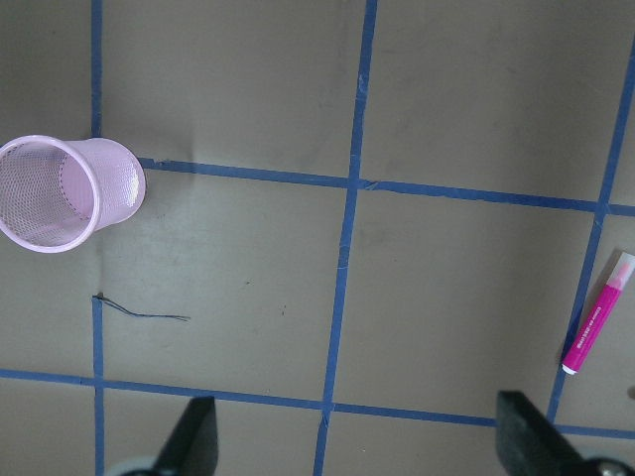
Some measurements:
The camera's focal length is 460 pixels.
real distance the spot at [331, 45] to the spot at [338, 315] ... 25.9 cm
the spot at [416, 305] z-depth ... 46.6 cm
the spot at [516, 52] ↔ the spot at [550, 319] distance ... 26.1 cm
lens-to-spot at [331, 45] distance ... 41.3 cm
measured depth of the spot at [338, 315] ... 47.1 cm
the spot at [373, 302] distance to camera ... 46.7 cm
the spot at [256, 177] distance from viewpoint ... 44.1 cm
